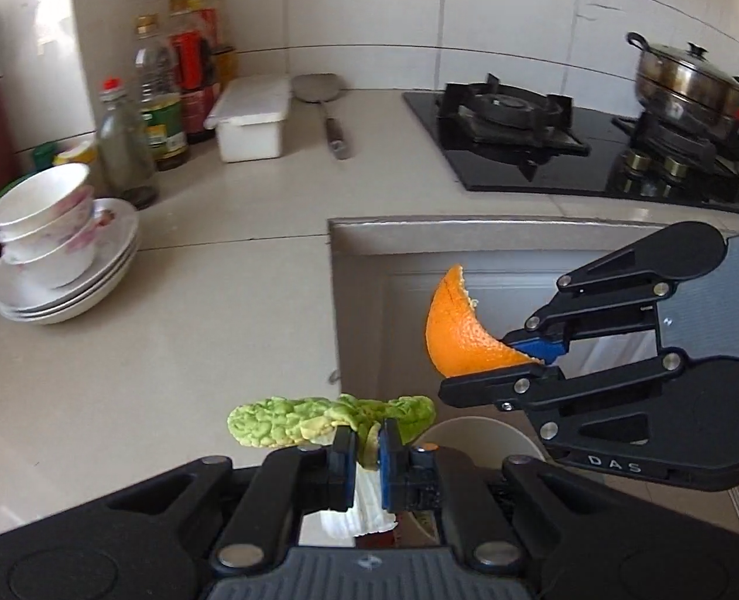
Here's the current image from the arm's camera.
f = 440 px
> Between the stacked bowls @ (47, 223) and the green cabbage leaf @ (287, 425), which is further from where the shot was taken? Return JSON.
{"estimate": "stacked bowls"}
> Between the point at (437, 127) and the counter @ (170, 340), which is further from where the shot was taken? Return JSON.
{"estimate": "point at (437, 127)"}
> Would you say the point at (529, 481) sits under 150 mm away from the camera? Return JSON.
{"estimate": true}
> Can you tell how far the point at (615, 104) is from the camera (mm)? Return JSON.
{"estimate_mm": 934}
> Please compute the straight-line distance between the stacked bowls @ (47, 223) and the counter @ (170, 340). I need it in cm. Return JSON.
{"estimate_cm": 15.6}
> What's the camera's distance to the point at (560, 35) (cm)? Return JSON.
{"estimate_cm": 81.9}
